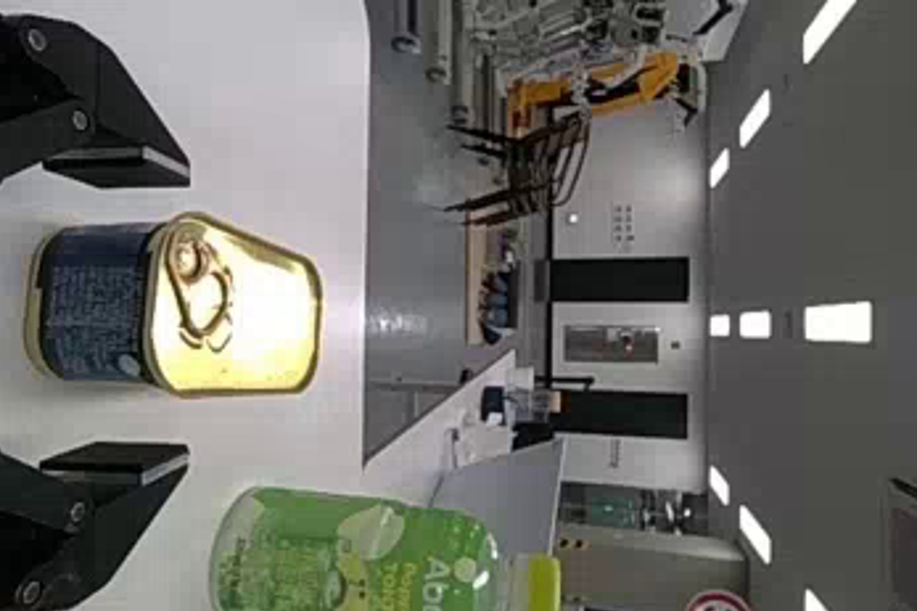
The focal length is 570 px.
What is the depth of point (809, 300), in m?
4.80
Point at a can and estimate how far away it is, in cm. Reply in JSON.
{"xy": [178, 305], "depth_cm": 16.8}
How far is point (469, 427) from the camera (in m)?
1.19
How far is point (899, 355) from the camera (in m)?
3.45
